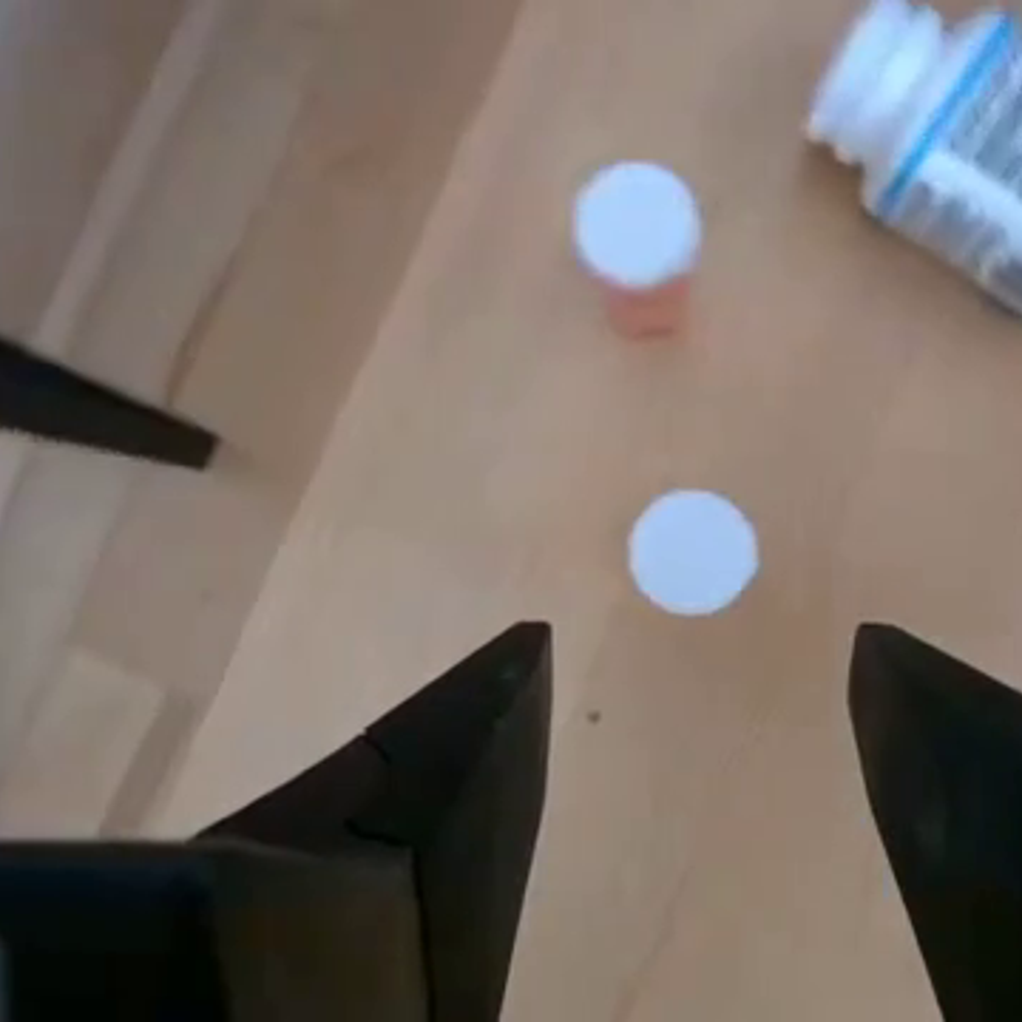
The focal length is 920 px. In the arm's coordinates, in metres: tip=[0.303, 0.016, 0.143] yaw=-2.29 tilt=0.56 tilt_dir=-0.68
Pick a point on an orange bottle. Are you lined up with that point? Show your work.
Orange bottle: pixel (691, 549)
Where the gripper would land: (664, 698)
Error right in the picture ~ 0.004 m
Error up in the picture ~ 0.029 m
Picture right, in the arm's axes = (cos(yaw), sin(yaw)) = (cos(-2.29), sin(-2.29)) = (-0.659, -0.752)
Picture up, in the arm's axes = (-sin(yaw), cos(yaw)) = (0.752, -0.659)
Move = error right * picture right + error up * picture up = 0.004 * (-0.659, -0.752) + 0.029 * (0.752, -0.659) = (0.019, -0.022) m
Target = tip + move = (0.303, 0.016) + (0.019, -0.022) = (0.322, -0.006) m
Distance to move = sqrt(0.019**2 + (-0.022)**2) = 0.029 m
Lined up (within 0.02 m)? 0.029 >= 0.02, so no
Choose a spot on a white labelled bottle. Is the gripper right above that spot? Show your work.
White labelled bottle: pixel (1009, 123)
Where the gripper would land: (664, 698)
Error right in the picture ~ 0.080 m
Error up in the picture ~ 0.130 m
Picture right, in the arm's axes = (cos(yaw), sin(yaw)) = (cos(-2.29), sin(-2.29)) = (-0.659, -0.752)
Picture up, in the arm's axes = (-sin(yaw), cos(yaw)) = (0.752, -0.659)
Move = error right * picture right + error up * picture up = 0.080 * (-0.659, -0.752) + 0.130 * (0.752, -0.659) = (0.045, -0.146) m
Target = tip + move = (0.303, 0.016) + (0.045, -0.146) = (0.348, -0.130) m
Distance to move = sqrt(0.045**2 + (-0.146)**2) = 0.153 m
Lined up (within 0.02 m)? 0.153 >= 0.02, so no
